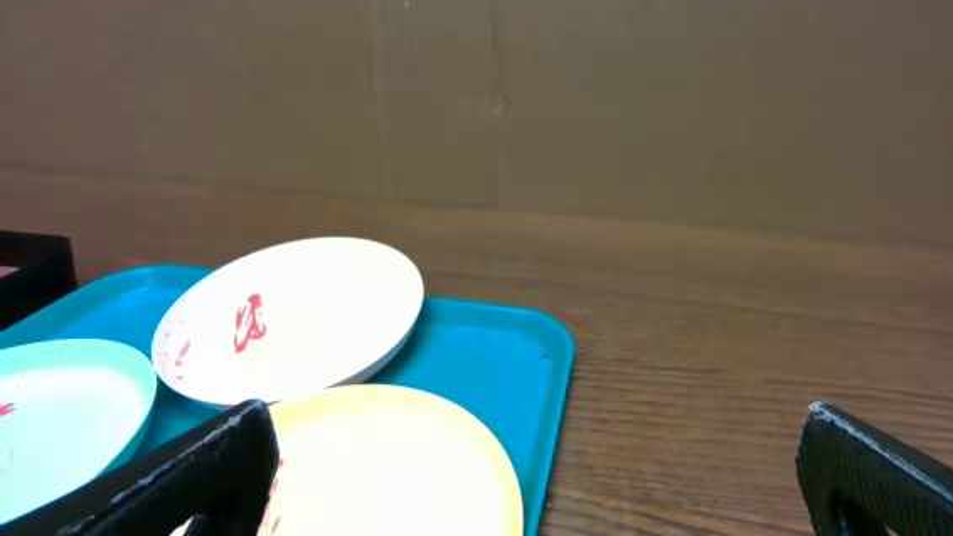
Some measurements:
Distance, please: fingertips to the white plate at (293, 322). Reply in plain English.
The white plate at (293, 322) is 36.7 cm away.

Is the light blue plate at (76, 383) located on the left relative to the gripper in this image?
Yes.

After a 10 cm push forward along its pointing axis, is the end effector still shy of the light blue plate at (76, 383)?
Yes.

